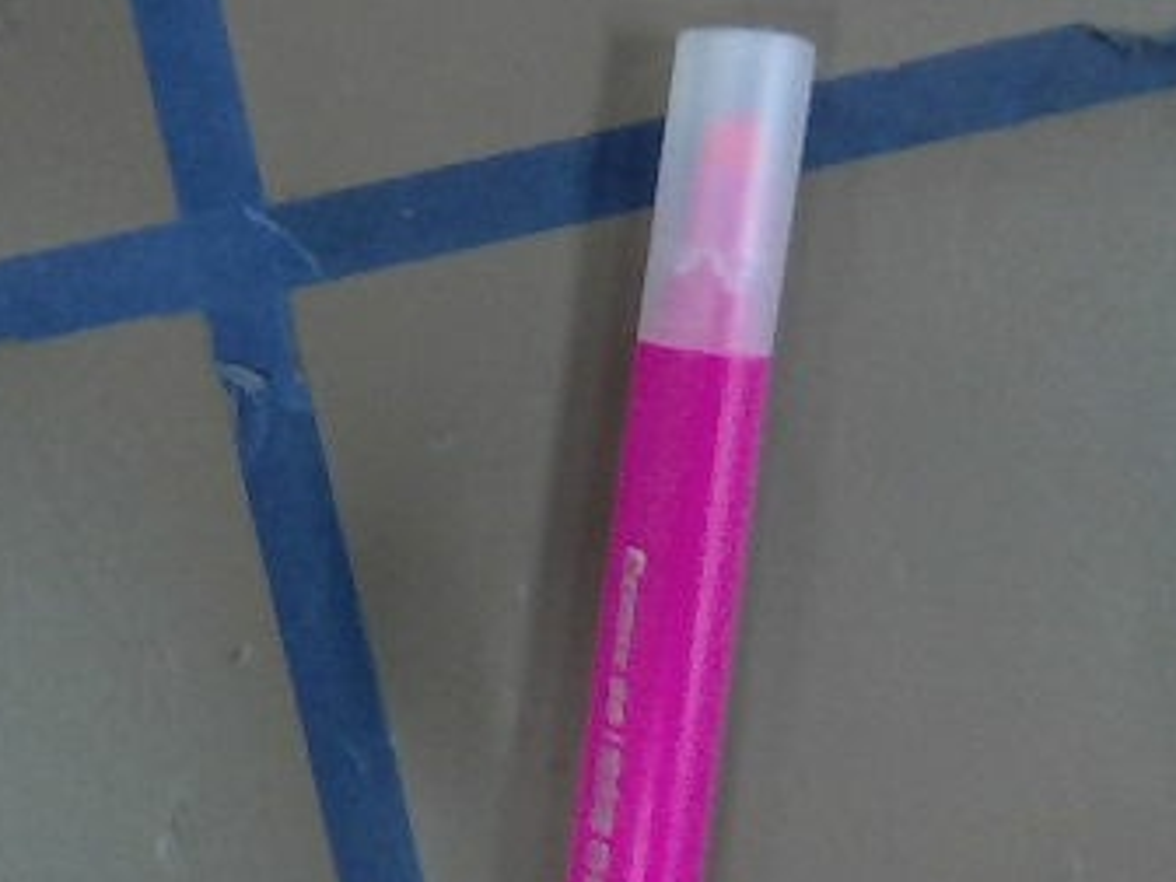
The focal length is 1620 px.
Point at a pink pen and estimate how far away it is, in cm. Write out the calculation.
Position in the image: (740, 82)
Endpoints: (605, 597), (737, 615)
Apparent span = √((737 - 605)² + (615 - 597)²) = 133 px
Actual span ≈ 1.5 cm
Depth = focal length · actual span / apparent span = 1620 · 1.5 / 133 = 18.3 cm
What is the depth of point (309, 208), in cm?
18.9
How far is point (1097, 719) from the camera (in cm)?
20.1
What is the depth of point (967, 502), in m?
0.198
